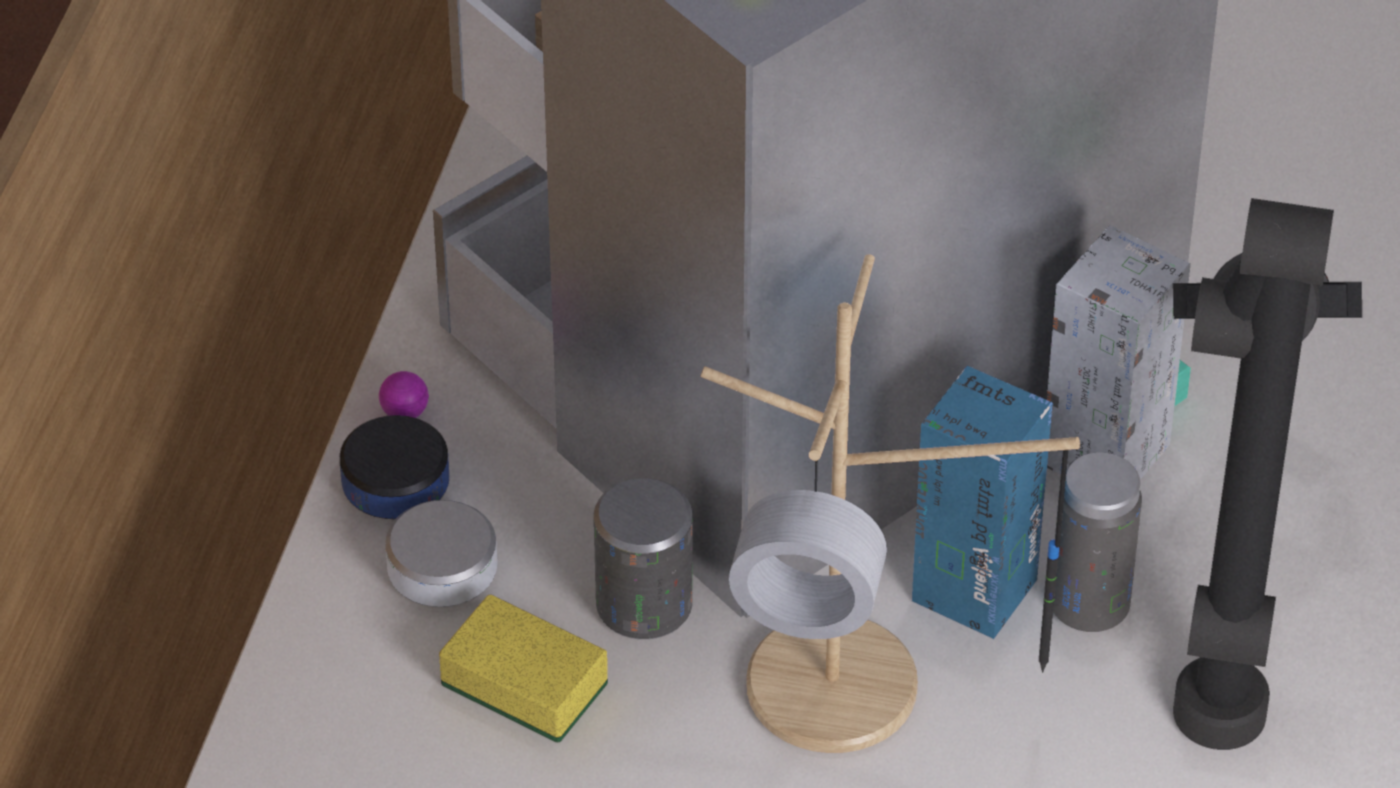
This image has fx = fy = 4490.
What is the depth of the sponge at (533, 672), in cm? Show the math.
Physical size ≈ 11.5 cm
Opposite edges: (455, 633), (592, 702)
Size in pixels = sqrt((592 - 455)^2 + (702 - 633)^2) = 153 px
Depth = focal length * physical size / size in pixels = 4490 * 11.5 / 153 = 337.5 cm
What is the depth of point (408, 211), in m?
4.350
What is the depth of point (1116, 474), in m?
3.336
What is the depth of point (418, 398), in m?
3.546
